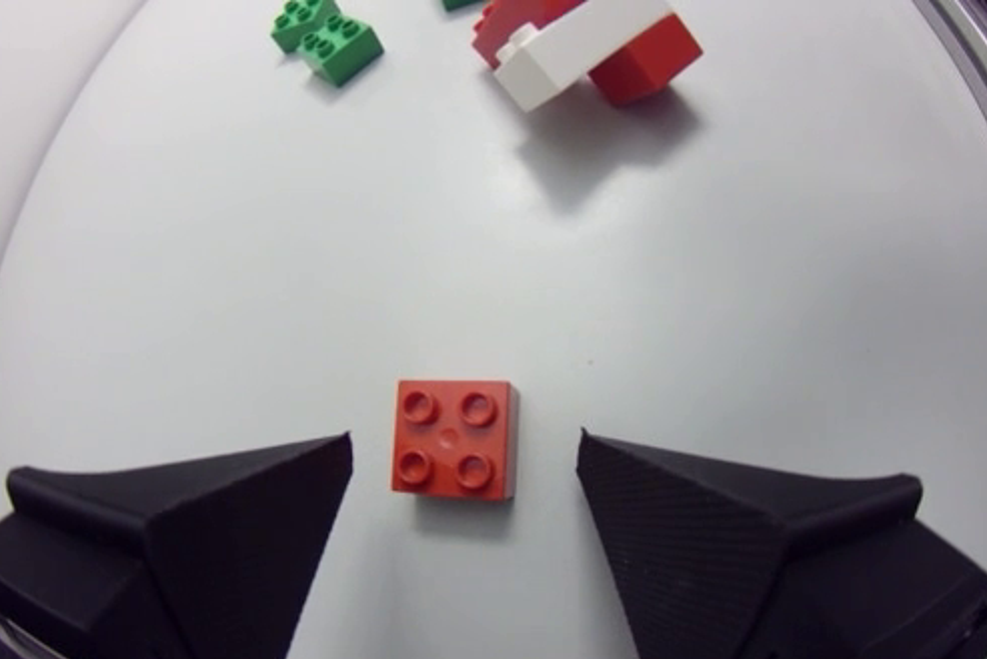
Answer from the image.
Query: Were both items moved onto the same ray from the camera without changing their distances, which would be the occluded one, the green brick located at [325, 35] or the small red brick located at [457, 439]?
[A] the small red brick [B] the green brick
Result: [B] the green brick
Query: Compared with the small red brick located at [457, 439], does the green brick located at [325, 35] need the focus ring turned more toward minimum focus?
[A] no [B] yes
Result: [A] no
